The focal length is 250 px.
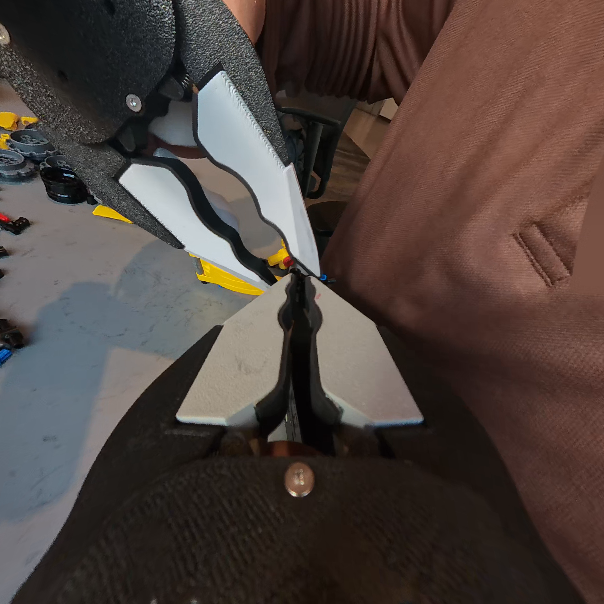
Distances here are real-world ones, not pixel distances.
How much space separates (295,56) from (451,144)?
0.548 feet

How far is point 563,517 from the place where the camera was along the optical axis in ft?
0.32

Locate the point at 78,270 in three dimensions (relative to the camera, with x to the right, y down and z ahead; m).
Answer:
(-0.177, -0.025, 0.200)

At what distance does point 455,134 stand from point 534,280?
0.330 feet

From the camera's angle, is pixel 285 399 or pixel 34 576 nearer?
pixel 34 576

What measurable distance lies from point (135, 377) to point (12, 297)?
0.333ft

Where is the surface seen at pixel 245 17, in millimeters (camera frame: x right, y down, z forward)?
(-28, -140, 125)

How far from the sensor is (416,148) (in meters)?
0.17

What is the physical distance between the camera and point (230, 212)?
16.7 centimetres

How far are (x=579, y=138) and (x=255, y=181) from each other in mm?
138

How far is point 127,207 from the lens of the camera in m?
0.12

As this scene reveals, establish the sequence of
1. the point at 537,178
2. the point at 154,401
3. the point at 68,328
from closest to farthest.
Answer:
1. the point at 154,401
2. the point at 537,178
3. the point at 68,328

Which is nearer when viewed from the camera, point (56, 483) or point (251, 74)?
point (251, 74)

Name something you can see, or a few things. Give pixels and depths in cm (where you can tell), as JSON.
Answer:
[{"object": "grey table", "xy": [81, 327], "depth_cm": 17.4}, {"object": "black office chair", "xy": [313, 137], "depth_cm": 88.3}, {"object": "small black pin", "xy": [296, 271]}, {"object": "black tyre", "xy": [64, 183], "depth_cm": 23.5}]

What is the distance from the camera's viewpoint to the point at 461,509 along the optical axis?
4.6 centimetres

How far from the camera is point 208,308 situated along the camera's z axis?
0.22 metres

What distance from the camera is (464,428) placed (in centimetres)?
6.2

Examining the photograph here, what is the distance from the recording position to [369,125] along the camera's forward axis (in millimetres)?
3385
